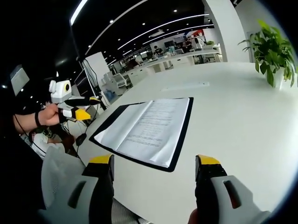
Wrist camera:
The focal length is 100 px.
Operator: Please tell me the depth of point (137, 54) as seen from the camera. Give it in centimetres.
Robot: Around 493.4cm.
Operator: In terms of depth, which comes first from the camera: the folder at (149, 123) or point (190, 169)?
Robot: That would be point (190, 169).
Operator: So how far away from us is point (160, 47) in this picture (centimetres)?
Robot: Close to 483.3cm.
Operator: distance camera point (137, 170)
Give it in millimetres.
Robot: Around 217mm.
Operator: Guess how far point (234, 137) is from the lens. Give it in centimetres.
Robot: Approximately 17.7cm.
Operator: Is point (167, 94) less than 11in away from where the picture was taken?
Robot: no
